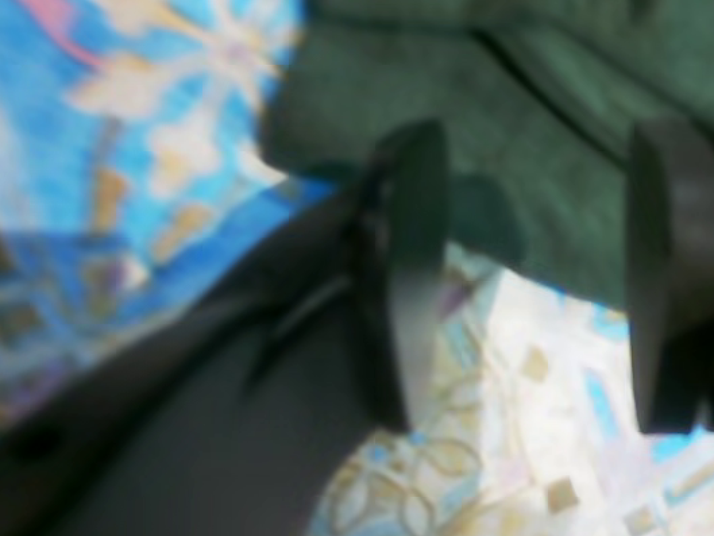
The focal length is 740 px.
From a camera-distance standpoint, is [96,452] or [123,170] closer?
[96,452]

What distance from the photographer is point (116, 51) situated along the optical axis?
0.161 m

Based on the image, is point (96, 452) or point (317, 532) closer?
point (96, 452)

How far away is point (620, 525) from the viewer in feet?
0.574

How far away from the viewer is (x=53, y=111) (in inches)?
6.32

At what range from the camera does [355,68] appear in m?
0.165

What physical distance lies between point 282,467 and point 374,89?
98 millimetres

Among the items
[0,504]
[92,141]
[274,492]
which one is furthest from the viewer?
[92,141]

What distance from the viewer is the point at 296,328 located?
0.085 m

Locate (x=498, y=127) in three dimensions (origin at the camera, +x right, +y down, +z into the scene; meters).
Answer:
(0.033, -0.033, 0.169)

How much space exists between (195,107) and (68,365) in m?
0.055

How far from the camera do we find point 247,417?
3.25 inches

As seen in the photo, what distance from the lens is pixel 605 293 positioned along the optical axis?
0.170 metres

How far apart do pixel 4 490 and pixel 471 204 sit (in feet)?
0.386

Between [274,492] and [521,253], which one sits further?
[521,253]

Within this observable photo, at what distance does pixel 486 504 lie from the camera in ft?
0.561

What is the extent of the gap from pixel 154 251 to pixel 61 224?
0.055ft

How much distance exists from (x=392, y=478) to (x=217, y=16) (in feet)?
0.345

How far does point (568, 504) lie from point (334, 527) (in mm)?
54

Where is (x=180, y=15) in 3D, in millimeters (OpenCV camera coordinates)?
(-35, -52, 162)

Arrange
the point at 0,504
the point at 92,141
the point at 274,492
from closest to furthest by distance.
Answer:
the point at 0,504 < the point at 274,492 < the point at 92,141

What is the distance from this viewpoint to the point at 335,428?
0.330 ft

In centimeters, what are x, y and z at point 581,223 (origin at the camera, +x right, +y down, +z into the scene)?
(5.2, -1.0, 16.7)
